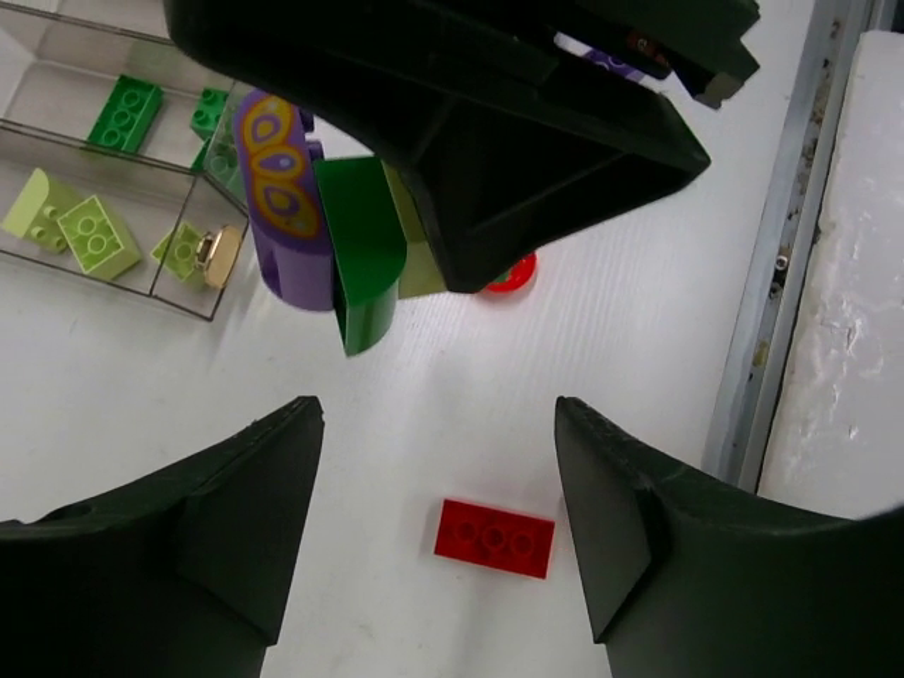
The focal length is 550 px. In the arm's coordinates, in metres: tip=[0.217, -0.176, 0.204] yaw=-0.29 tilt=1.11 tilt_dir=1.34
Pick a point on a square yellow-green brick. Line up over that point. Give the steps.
Square yellow-green brick: at (95, 232)
Where the gripper would land: (485, 441)
Offset right in the picture ≈ -0.259 m
Offset up in the picture ≈ 0.140 m
Picture right, in the arm's axes = (cos(yaw), sin(yaw)) = (cos(-0.29), sin(-0.29)) = (0.958, -0.286)
Picture up, in the arm's axes = (-sin(yaw), cos(yaw)) = (0.286, 0.958)
Move = offset right × picture right + offset up × picture up = -0.259 × (0.958, -0.286) + 0.140 × (0.286, 0.958) = (-0.208, 0.208) m
Target = tip + move = (0.217, -0.176) + (-0.208, 0.208) = (0.009, 0.032) m
Distance to move = √((-0.208)² + 0.208²) = 0.294 m
Lined up before the move (within 0.02 m)? 0.294 ≥ 0.02, so no
